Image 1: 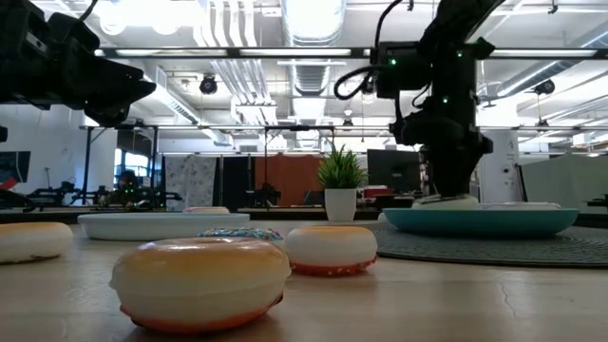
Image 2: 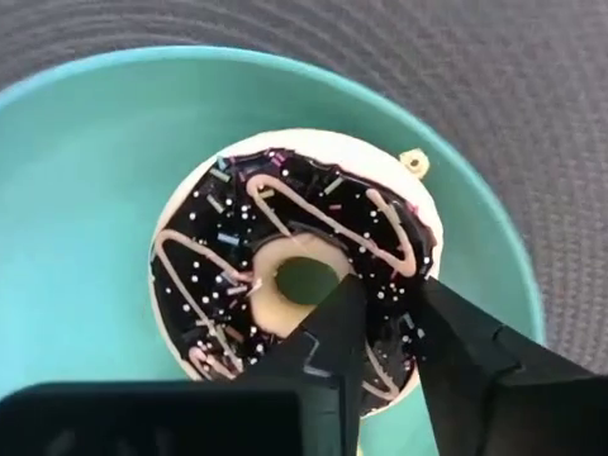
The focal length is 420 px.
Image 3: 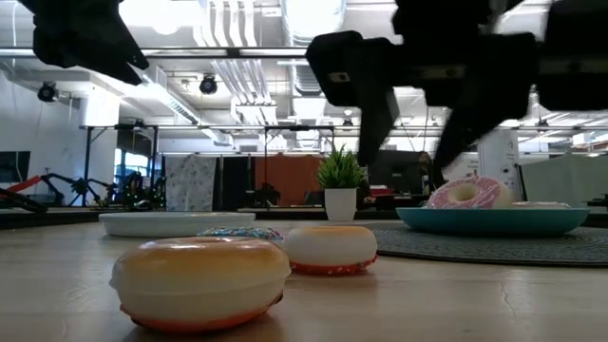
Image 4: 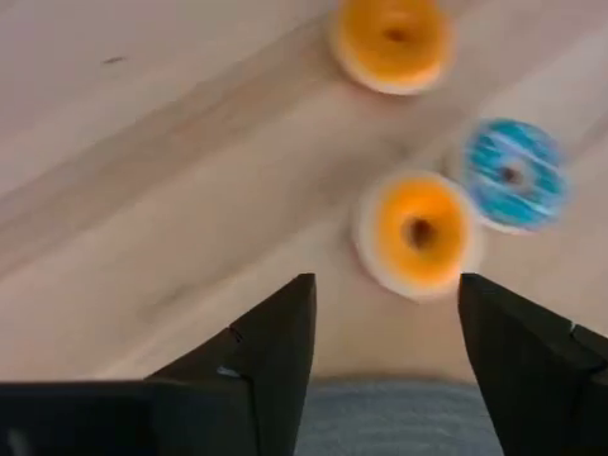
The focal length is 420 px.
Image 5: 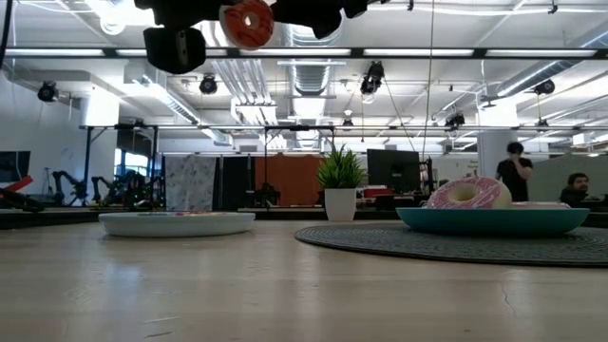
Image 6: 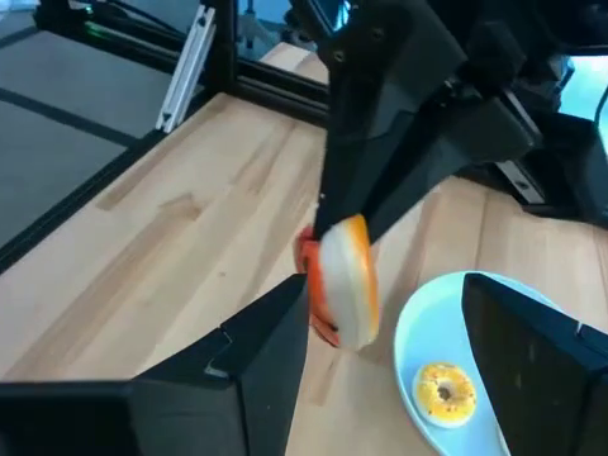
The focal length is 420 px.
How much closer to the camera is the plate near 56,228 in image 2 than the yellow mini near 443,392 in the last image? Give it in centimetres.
18.3 cm
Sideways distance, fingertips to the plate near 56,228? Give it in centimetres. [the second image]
left: 10.9 cm
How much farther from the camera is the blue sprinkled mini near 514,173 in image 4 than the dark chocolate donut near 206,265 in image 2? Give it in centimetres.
6.8 cm
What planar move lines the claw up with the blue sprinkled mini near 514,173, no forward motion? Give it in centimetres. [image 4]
right: 5.5 cm, then up: 1.7 cm
